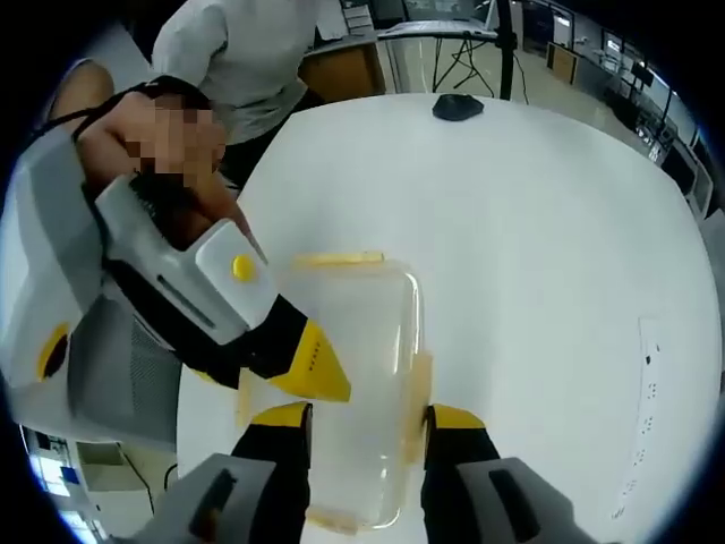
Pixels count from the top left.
Q: distance between the black mouse located at (459,105) and point (327,476)? -> 52.0 cm
Given the black mouse located at (459,105) and point (554,173), return the one farther from the camera. -> the black mouse located at (459,105)
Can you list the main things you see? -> I see a clear plastic container, a white table, a small black object, a person in a light top, and grippers with yellow tips.
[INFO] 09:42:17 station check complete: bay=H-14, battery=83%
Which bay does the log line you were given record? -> The log line records bay H-14.
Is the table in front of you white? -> Yes, it's white.
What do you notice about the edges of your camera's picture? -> The corners are dark and the view is curved, as with a fisheye lens.
camera to point (327,476) longer than camera to point (539,426)? Yes or no? -> yes
